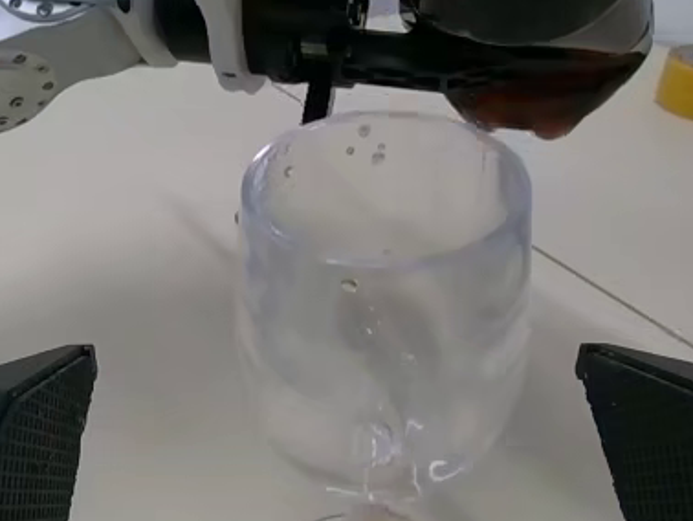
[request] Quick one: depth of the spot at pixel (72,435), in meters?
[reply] That's 0.089 meters.
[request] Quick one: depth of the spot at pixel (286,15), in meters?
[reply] That's 0.244 meters.
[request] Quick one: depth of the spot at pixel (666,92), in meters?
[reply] That's 0.639 meters.
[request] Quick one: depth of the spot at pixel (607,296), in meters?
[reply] That's 0.422 meters.
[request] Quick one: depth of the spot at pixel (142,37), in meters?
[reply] That's 0.266 meters.
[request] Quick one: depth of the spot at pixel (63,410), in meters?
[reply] That's 0.086 meters.
